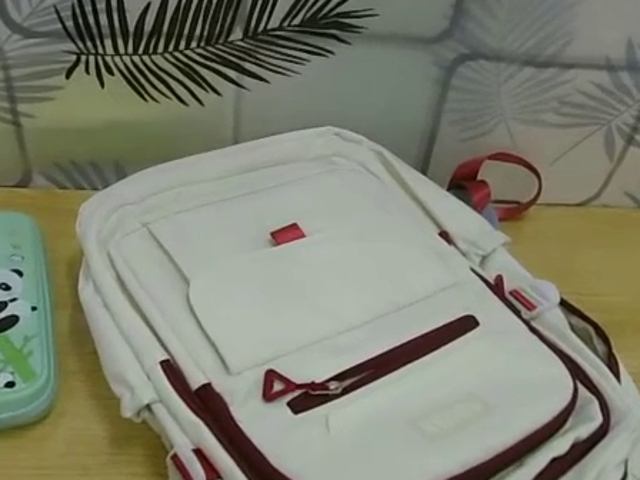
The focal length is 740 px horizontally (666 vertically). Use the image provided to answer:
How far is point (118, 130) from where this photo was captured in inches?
27.47

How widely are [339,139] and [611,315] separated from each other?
306mm

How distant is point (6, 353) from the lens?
53.1cm

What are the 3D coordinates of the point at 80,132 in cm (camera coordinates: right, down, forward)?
(-23.0, -11.4, 69.4)

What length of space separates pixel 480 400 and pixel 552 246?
31.0 centimetres

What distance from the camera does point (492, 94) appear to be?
67.6cm

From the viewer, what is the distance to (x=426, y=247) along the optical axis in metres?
0.617

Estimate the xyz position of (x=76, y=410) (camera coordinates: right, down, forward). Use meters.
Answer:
(-0.176, 0.135, 0.551)

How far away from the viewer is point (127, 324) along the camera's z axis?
1.724ft

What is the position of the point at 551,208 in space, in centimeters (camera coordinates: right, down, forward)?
(24.7, -3.9, 79.5)

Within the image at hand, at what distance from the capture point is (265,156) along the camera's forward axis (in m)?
0.682

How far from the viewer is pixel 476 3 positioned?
61.3 centimetres

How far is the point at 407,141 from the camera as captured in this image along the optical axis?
73.0cm

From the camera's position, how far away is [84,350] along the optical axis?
59.2 centimetres

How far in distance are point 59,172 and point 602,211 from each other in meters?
0.569
